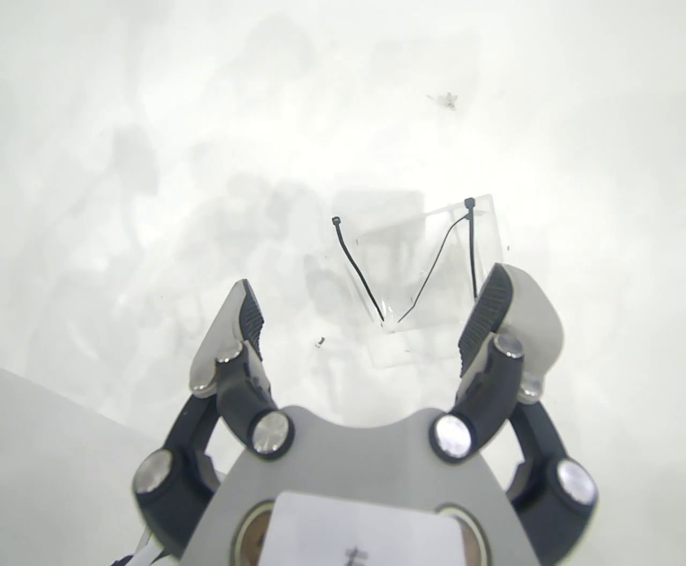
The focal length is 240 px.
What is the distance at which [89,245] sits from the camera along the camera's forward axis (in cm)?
23.2

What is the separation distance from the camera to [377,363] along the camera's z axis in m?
0.20

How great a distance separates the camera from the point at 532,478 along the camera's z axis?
63 millimetres

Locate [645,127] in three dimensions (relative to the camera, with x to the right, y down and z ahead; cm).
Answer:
(17.0, -8.3, 14.3)

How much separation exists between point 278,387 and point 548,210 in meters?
0.27

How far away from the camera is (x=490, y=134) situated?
0.518 feet

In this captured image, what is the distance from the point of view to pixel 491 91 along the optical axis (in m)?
0.15

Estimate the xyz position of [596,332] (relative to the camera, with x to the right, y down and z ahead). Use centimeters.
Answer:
(16.6, 4.8, 17.0)

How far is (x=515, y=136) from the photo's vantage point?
15.6 centimetres

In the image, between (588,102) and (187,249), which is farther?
(187,249)

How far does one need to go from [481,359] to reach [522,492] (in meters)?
0.03

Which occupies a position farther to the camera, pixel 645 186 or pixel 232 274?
pixel 232 274

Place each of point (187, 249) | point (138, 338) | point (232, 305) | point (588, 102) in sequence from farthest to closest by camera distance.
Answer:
point (138, 338), point (187, 249), point (588, 102), point (232, 305)

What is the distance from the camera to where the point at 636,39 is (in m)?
0.14

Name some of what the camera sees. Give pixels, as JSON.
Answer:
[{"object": "zip ties", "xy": [362, 280]}]

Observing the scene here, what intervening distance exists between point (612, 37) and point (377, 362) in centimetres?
26.3

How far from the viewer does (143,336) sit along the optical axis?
244 mm

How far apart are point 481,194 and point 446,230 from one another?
0.111 ft
